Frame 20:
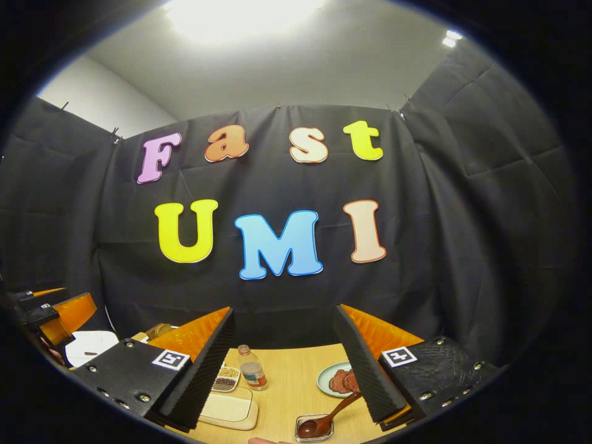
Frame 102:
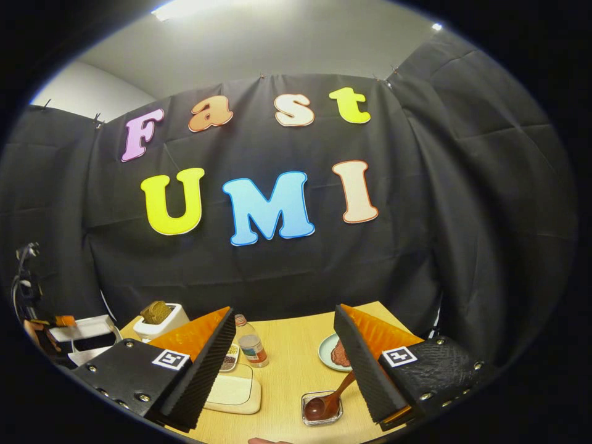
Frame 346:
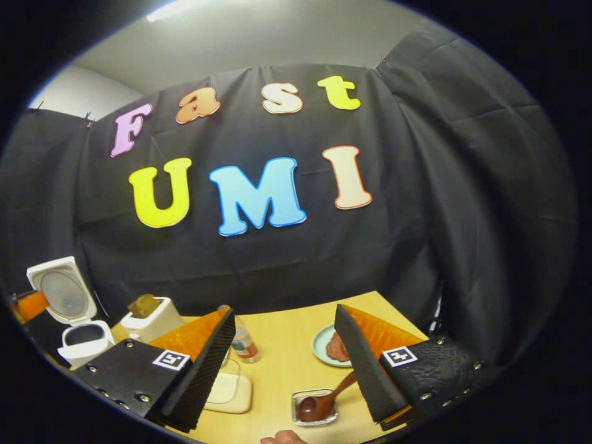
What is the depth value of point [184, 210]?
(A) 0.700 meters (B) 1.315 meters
(A)
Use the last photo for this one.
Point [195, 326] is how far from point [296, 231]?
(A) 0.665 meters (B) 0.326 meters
(A)
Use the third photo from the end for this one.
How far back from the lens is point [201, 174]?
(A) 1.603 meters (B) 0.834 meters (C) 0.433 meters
(B)
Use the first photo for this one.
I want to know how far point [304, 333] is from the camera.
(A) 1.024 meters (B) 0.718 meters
(B)
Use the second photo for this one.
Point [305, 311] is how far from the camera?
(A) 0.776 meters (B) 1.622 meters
(A)
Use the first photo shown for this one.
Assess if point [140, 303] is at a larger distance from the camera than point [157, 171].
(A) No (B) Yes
(A)
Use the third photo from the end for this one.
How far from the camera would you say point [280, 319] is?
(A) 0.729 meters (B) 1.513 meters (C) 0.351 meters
(A)
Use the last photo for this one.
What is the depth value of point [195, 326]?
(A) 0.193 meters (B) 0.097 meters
(B)
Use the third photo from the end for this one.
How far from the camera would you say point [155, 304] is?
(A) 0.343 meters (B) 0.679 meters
(B)
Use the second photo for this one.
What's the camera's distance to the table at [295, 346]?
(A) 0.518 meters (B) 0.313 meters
(A)
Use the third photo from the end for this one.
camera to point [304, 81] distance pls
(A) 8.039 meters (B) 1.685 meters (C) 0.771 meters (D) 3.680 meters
(B)
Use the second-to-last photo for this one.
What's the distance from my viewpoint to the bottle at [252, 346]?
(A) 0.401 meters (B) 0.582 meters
(A)
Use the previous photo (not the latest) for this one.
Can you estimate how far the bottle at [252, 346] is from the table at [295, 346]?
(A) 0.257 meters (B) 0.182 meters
(B)
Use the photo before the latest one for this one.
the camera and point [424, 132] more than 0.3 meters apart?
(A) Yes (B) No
(A)
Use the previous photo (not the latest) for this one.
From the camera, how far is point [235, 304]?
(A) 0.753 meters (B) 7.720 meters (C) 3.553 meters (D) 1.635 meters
(A)
